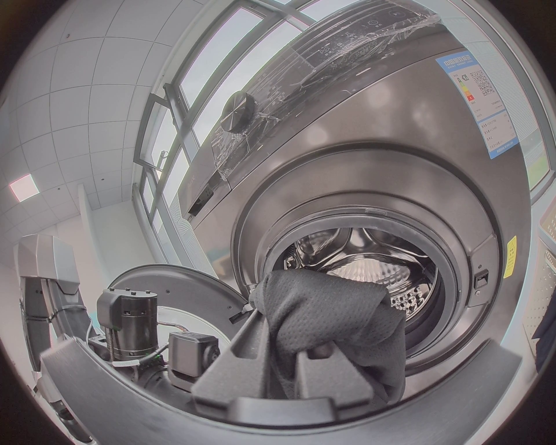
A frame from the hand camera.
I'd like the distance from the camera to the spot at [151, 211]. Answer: Depth: 2734 mm.
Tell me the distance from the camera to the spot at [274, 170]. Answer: 183 mm from the camera.
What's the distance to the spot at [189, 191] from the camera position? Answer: Estimated at 299 mm.
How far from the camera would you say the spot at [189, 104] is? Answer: About 1290 mm from the camera.
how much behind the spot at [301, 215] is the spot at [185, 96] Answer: Roughly 1071 mm.
